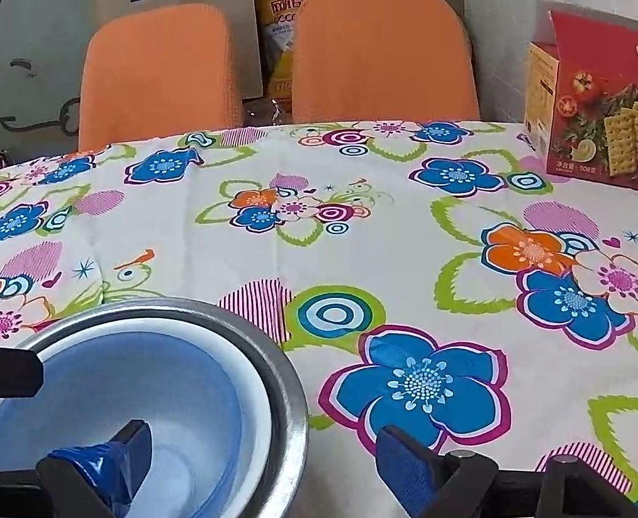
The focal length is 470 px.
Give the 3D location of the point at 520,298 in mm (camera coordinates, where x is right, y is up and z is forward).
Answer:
(122, -21, 267)

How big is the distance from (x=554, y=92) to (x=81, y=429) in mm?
433

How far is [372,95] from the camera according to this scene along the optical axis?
0.91 metres

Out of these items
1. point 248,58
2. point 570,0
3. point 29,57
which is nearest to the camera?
point 570,0

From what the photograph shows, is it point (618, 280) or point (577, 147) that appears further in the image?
point (577, 147)

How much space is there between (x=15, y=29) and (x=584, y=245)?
174.2cm

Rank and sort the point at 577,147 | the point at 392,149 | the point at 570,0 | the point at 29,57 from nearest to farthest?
the point at 577,147, the point at 392,149, the point at 570,0, the point at 29,57

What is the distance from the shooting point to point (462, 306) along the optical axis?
0.861 ft

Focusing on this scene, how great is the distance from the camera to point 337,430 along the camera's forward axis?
7.76 inches

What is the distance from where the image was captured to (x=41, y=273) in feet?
1.03

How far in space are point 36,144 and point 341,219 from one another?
161.6 centimetres

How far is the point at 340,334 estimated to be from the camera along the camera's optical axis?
248mm

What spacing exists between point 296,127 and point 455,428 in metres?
0.41

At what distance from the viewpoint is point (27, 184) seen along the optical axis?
466mm

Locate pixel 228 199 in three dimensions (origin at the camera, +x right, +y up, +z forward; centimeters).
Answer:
(-7.5, 5.0, 38.5)

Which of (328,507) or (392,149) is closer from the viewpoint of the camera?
(328,507)

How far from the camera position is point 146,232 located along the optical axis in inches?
13.77

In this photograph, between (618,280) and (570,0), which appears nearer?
(618,280)

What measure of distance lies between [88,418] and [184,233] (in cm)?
20.1

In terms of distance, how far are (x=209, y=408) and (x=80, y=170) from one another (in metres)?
0.43

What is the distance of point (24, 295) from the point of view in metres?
0.29

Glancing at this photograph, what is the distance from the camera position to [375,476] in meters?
0.18

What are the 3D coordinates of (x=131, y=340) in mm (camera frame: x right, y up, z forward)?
(-71, -30, 165)
